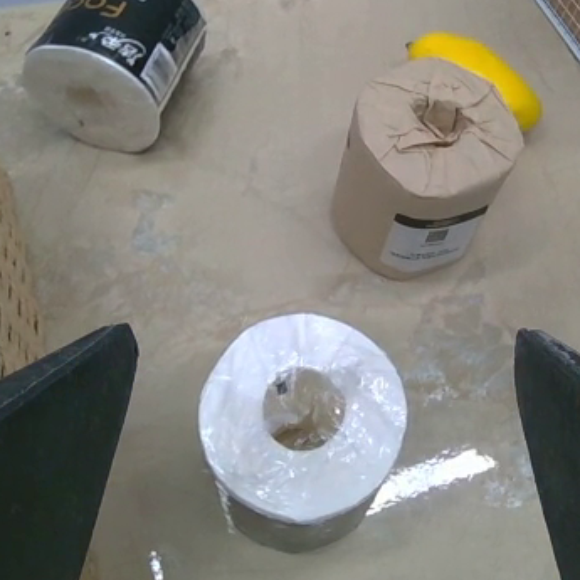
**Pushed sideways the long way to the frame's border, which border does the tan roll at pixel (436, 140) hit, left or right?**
left

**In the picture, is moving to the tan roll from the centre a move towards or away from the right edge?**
towards

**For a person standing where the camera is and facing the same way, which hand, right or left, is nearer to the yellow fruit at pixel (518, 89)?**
right

